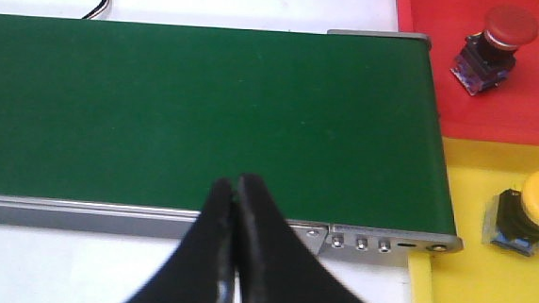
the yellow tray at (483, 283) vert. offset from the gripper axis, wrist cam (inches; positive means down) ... 6.8
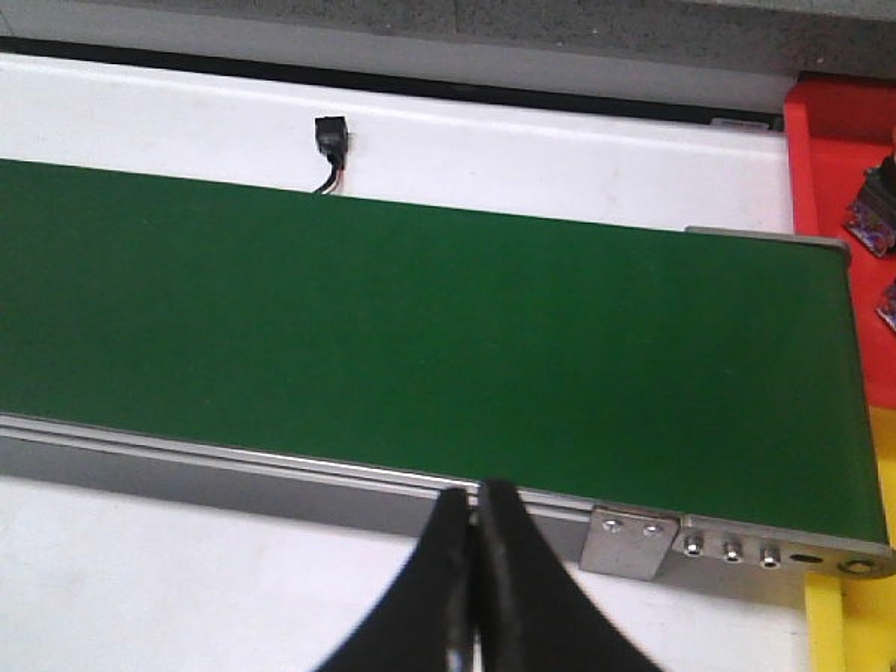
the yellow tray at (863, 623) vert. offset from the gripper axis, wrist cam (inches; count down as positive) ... 6.2
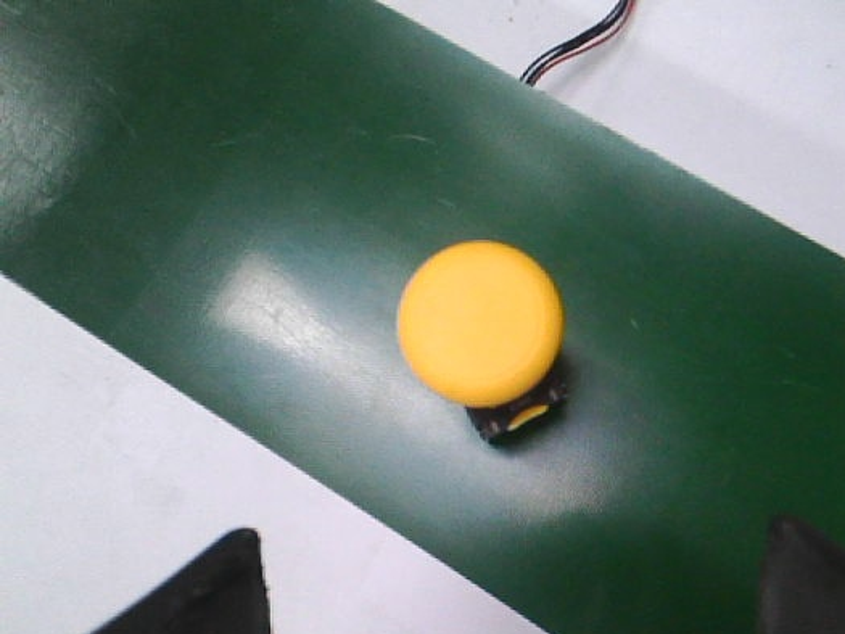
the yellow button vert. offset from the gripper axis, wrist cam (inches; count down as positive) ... -0.8
